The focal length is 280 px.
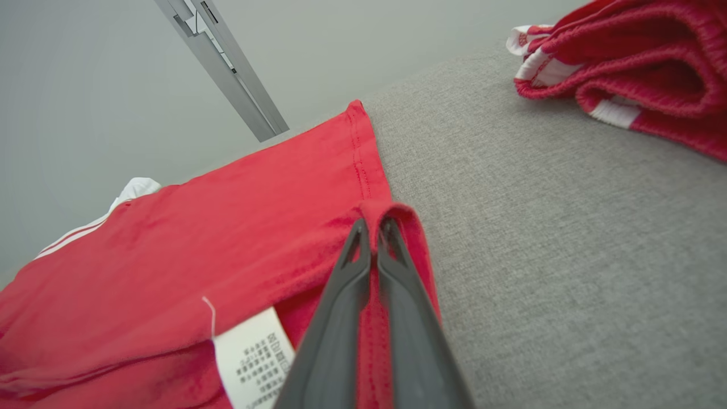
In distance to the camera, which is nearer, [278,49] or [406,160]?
[406,160]

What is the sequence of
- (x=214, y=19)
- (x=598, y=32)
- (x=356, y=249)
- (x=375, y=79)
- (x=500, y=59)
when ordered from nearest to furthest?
(x=356, y=249), (x=598, y=32), (x=500, y=59), (x=214, y=19), (x=375, y=79)

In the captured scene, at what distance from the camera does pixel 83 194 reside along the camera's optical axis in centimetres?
64.4

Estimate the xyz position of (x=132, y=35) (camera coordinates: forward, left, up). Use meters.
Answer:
(0.463, 0.395, 0.286)

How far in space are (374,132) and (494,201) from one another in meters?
0.119

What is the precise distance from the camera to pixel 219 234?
20.4 cm

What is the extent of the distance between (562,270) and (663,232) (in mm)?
42

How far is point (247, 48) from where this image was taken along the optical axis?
0.507 meters

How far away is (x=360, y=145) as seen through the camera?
0.205 m

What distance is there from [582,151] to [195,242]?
0.255m

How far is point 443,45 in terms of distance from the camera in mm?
549

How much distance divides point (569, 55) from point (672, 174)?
8.2 cm

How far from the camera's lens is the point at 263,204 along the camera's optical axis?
0.682 ft

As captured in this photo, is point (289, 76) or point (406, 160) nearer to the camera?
point (406, 160)

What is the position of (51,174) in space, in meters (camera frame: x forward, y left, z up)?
(0.597, 0.702, 0.062)

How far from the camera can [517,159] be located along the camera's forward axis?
0.154 m

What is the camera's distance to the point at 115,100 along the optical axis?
524 mm

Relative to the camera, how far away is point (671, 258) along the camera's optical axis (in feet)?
0.319

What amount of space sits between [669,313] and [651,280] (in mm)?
12

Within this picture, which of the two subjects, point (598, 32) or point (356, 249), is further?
point (598, 32)

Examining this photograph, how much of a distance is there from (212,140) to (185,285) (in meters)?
0.511

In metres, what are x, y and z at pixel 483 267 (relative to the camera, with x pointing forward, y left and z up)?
(0.119, -0.052, -0.028)

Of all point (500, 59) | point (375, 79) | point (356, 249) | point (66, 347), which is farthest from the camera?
point (375, 79)
